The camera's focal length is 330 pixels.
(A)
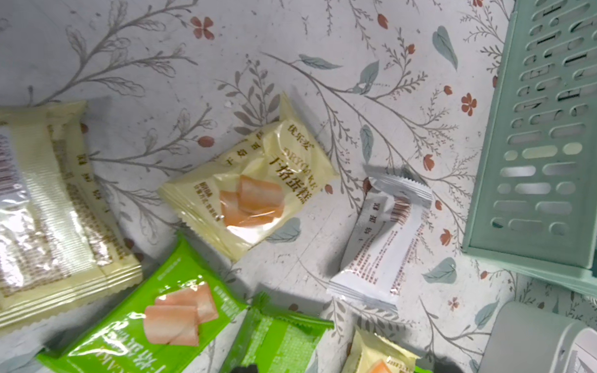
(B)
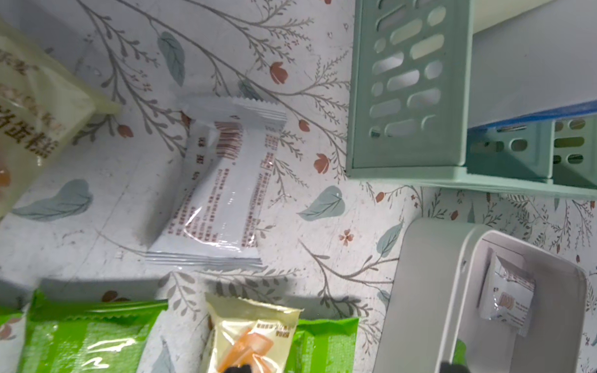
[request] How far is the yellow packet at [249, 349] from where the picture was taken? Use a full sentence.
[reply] The yellow packet at [249, 349] appears at a camera distance of 0.172 meters.
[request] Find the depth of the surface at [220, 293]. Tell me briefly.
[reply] The scene depth at the surface at [220, 293] is 0.183 meters.
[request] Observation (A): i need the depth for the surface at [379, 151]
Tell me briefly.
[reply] The scene depth at the surface at [379, 151] is 0.221 meters.
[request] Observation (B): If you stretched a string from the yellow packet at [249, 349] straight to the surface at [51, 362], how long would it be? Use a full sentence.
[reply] The yellow packet at [249, 349] and the surface at [51, 362] sit about 0.079 meters from each other.
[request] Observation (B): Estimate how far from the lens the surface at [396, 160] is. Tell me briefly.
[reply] The surface at [396, 160] is at a depth of 0.175 meters.
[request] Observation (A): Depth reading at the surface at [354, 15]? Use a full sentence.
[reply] The range from the camera to the surface at [354, 15] is 0.215 meters.
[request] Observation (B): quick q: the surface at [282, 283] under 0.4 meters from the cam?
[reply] Yes
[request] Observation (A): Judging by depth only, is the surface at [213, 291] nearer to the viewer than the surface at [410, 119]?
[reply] Yes
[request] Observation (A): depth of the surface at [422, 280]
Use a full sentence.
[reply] Measured from the camera, the surface at [422, 280] is 0.231 meters away.
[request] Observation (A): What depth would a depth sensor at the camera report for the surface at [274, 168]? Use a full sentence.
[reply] The distance between the camera and the surface at [274, 168] comes out to 0.176 meters.
